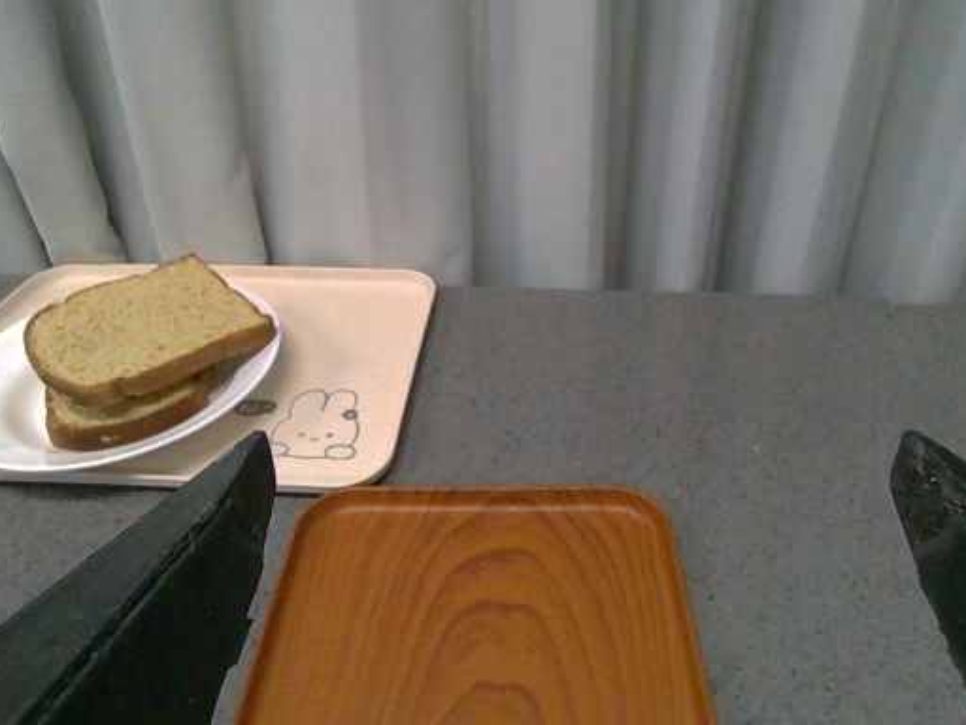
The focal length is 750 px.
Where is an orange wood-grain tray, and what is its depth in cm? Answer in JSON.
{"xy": [453, 606], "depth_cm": 39.6}
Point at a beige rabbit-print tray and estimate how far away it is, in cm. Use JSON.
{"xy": [331, 395], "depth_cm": 54.8}
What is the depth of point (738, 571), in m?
0.41
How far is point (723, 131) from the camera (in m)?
0.62
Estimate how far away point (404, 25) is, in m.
0.56
